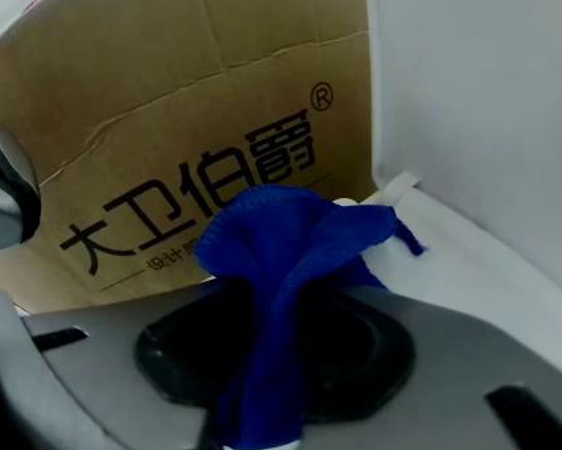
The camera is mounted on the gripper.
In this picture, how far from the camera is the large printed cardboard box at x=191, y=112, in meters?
0.157 m
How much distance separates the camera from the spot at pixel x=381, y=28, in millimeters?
74 mm
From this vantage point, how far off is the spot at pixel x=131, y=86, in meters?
0.117 m
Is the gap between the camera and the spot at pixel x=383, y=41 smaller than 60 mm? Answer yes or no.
no
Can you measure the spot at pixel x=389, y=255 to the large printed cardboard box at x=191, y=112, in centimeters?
20.2 cm
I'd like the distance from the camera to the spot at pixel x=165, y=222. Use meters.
0.219 m
